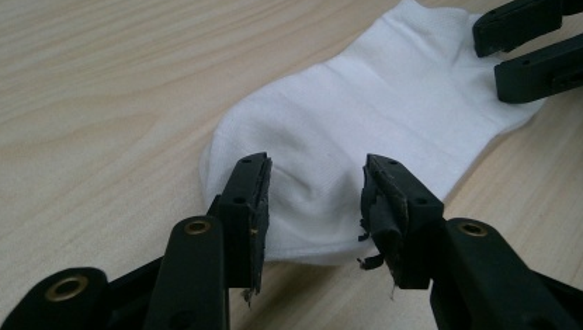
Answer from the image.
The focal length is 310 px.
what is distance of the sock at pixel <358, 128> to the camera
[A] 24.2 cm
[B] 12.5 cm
[B]
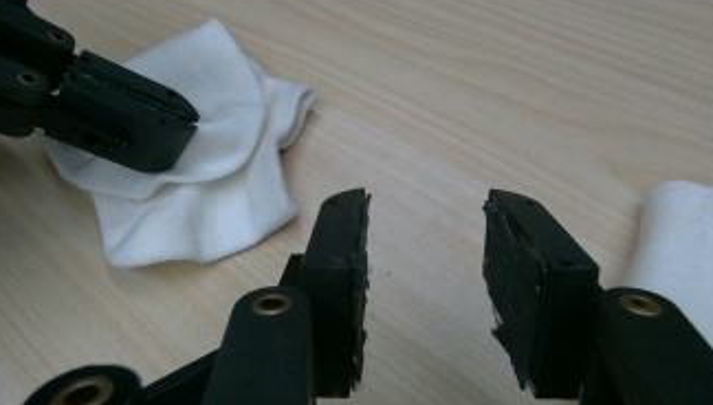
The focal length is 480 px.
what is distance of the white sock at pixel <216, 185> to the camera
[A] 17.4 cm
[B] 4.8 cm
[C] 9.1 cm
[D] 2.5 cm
[A]
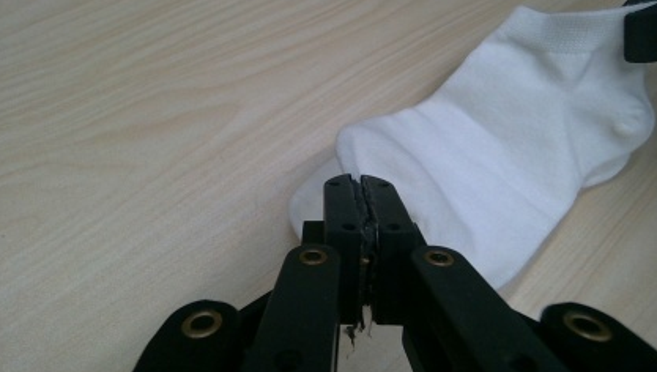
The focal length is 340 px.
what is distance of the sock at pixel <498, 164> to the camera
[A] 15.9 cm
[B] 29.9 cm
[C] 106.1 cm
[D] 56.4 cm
[A]
